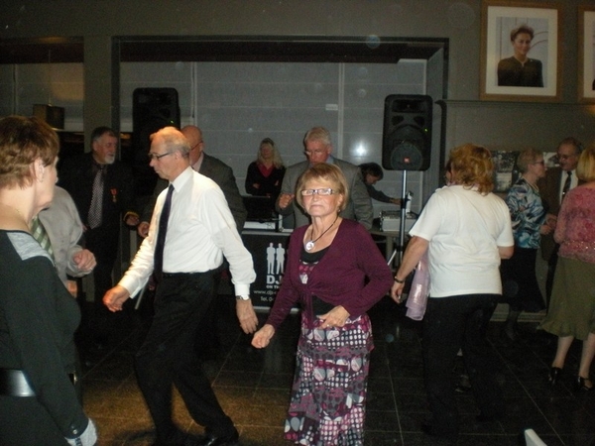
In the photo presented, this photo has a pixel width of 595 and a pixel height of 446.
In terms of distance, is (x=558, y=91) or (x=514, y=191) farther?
(x=558, y=91)

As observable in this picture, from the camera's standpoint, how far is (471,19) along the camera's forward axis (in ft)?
21.3

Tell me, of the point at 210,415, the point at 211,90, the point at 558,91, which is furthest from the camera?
the point at 211,90

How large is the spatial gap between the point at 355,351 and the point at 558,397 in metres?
2.17

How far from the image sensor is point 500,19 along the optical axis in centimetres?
648

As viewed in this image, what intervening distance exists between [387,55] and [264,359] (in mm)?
5768

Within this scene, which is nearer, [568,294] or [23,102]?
[568,294]

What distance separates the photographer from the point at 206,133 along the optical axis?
35.0 feet

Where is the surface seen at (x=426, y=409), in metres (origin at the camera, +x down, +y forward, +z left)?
(1.19, 4.26, -0.82)

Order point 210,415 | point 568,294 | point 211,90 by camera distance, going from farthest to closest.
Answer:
point 211,90 > point 568,294 > point 210,415

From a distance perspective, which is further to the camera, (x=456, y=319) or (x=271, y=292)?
(x=271, y=292)

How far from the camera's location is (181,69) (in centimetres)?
1056

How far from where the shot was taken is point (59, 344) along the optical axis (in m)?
1.69

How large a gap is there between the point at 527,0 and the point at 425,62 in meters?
3.83

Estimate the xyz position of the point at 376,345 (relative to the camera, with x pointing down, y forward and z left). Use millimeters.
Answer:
(1041, 5695, -670)

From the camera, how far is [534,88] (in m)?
6.53

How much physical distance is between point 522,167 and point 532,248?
2.32 feet

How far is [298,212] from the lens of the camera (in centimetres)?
483

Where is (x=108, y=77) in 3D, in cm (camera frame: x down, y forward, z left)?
(-149, 689, 194)

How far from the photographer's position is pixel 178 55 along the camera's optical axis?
986cm

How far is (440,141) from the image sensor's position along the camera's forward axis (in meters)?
6.88

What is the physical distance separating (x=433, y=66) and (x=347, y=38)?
3.03 meters

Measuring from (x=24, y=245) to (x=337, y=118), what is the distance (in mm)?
9176
